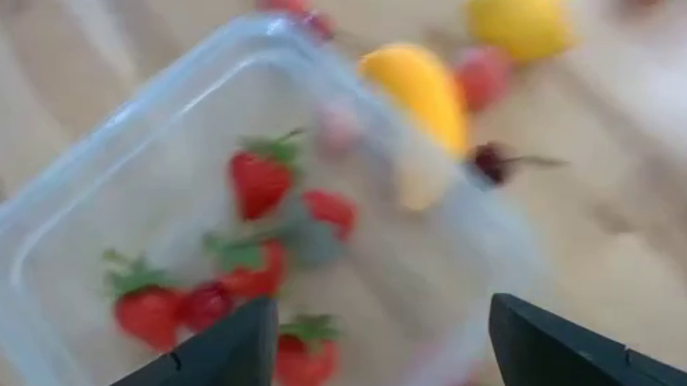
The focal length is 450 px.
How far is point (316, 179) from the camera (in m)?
0.25
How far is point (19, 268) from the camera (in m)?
0.24
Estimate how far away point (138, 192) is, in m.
0.25
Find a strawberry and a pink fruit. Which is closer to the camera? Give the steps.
Strawberry: pixel (305, 367), depth ≈ 19.9 cm
Pink fruit: pixel (482, 66), depth ≈ 23.9 cm
Comparison: 19.9 < 23.9
Closer: strawberry
